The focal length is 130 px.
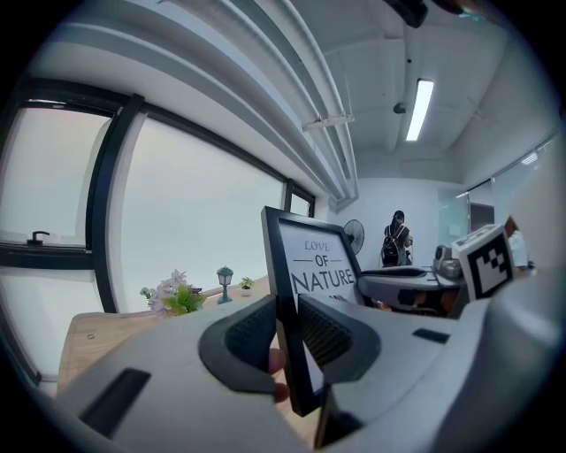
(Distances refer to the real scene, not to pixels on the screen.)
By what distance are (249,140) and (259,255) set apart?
43.85 inches

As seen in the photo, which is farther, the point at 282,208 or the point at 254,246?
the point at 282,208

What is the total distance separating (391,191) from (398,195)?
0.172m

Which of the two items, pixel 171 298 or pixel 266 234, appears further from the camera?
pixel 171 298

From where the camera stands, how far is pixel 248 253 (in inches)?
50.56

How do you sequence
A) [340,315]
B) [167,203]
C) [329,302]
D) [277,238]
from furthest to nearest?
[167,203] → [277,238] → [329,302] → [340,315]

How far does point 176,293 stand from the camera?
12.10 inches

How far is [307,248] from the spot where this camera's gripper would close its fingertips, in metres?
0.049

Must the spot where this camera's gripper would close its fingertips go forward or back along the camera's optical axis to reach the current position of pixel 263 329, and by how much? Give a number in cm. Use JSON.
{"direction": "back", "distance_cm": 3.0}

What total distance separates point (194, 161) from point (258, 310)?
1.075 metres

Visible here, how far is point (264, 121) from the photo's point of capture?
0.862 meters

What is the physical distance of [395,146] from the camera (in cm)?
229.6

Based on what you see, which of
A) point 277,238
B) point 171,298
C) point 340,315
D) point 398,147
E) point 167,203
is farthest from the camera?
point 398,147

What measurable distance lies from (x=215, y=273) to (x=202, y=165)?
849mm

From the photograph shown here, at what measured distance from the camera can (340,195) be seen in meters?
2.802

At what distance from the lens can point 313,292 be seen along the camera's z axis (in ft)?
0.412

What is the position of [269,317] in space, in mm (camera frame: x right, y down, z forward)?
(-12, 70, 92)

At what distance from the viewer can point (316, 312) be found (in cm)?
8.0

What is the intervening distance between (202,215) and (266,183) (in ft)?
2.640

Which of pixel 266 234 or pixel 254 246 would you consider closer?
pixel 266 234

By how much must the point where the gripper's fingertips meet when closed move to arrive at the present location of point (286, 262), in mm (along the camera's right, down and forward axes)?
(-6, -19, 17)

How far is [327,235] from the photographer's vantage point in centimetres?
16.9

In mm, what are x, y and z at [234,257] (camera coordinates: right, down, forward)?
(-454, 271, 1149)

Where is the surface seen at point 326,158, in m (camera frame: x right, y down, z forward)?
(0.498, -0.813, 1.431)

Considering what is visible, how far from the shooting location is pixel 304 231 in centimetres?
15.2

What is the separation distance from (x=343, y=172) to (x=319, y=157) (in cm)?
62.7

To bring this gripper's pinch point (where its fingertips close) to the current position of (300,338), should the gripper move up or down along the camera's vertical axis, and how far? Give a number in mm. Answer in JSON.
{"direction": "down", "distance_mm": 47}
